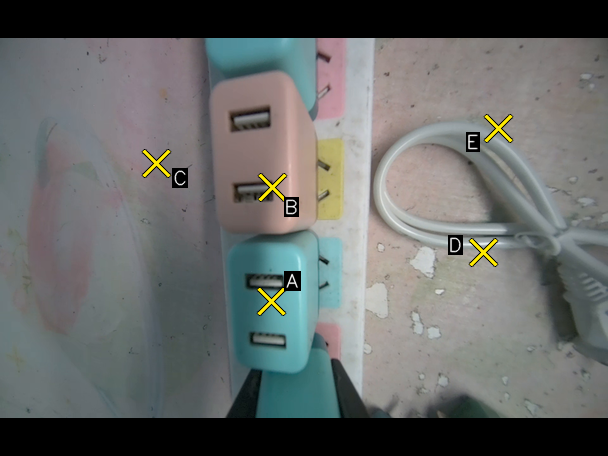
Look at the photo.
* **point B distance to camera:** 60mm
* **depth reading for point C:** 156mm
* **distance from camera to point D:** 117mm
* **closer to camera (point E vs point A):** Point A
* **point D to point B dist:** 125mm
